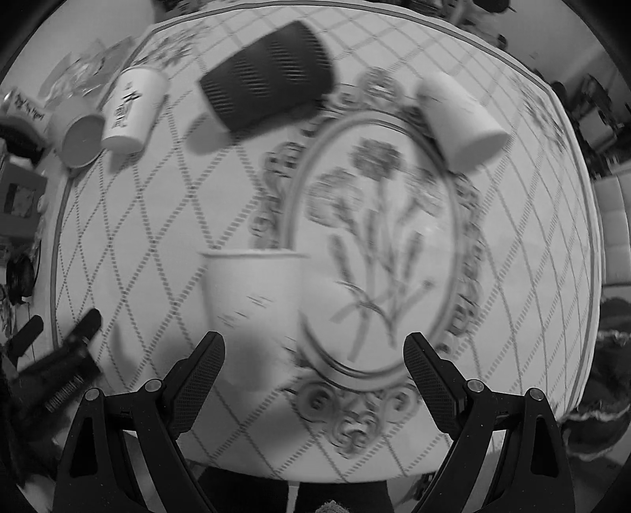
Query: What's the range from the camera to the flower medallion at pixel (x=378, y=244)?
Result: 19.2 cm.
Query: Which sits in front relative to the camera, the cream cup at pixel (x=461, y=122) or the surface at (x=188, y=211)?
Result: The cream cup at pixel (x=461, y=122).
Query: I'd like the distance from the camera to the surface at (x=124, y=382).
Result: 18.2 cm.
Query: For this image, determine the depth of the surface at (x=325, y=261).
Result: 19.1 cm.
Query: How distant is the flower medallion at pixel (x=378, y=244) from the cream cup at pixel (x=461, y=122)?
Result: 13.0 cm.
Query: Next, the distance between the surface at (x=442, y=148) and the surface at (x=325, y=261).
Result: 15.0 cm.
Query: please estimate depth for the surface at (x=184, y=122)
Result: 19.9 cm.
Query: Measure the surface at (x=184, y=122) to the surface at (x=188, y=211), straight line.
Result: 10.9 cm.
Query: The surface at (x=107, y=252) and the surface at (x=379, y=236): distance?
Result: 27.5 cm.
